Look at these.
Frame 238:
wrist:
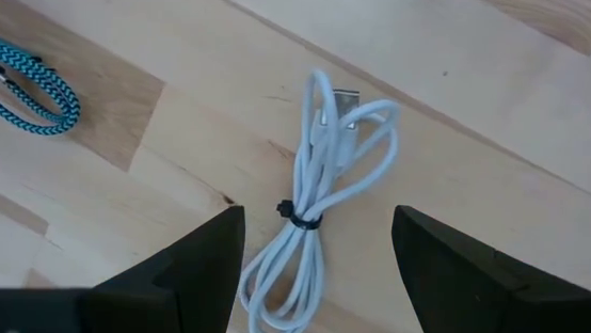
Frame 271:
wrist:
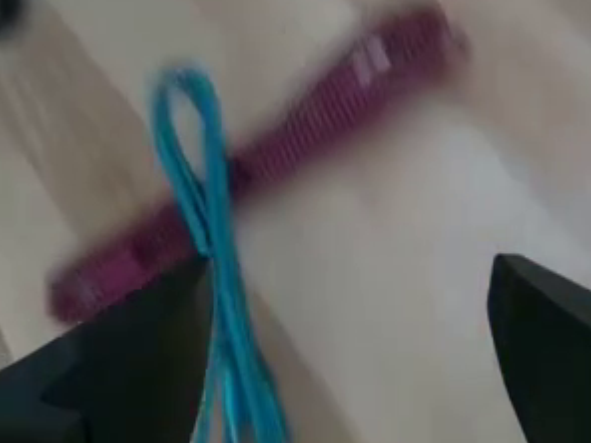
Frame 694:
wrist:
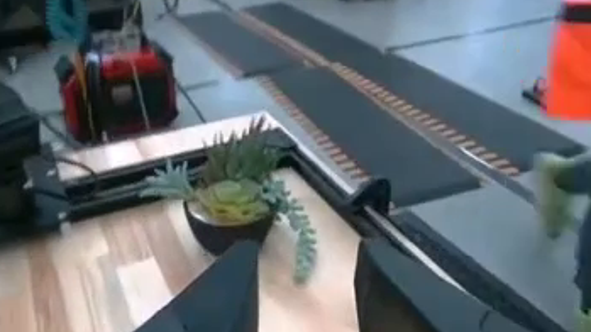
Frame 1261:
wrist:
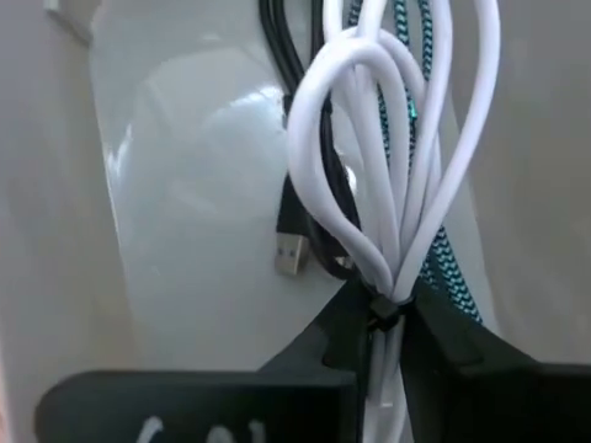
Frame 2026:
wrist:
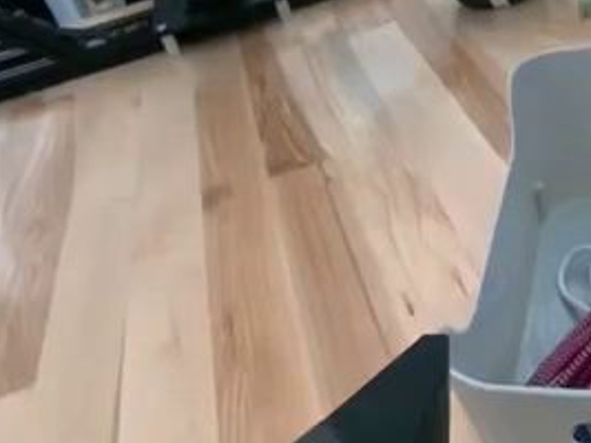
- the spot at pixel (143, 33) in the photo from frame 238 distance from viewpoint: 14.8 cm
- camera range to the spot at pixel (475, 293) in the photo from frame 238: 6.8 cm
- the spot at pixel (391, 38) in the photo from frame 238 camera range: 13.8 cm
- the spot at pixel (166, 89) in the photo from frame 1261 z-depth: 14.1 cm
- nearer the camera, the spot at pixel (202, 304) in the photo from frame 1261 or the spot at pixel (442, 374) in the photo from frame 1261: the spot at pixel (442, 374) in the photo from frame 1261
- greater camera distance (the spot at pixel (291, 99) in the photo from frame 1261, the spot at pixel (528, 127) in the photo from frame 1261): the spot at pixel (291, 99) in the photo from frame 1261
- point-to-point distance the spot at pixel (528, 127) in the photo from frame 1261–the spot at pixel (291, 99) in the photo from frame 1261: 7.7 cm
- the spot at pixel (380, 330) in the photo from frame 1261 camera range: 8.7 cm
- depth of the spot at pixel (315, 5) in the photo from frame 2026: 69.6 cm
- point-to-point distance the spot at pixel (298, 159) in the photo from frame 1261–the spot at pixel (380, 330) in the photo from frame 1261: 4.3 cm
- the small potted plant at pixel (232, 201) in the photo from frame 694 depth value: 57.2 cm
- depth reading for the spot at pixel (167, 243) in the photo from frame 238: 16.3 cm
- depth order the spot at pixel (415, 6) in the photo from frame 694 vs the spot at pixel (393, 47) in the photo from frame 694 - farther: the spot at pixel (415, 6) in the photo from frame 694
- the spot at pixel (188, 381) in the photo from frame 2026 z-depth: 34.3 cm
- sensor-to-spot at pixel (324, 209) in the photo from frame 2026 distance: 41.9 cm
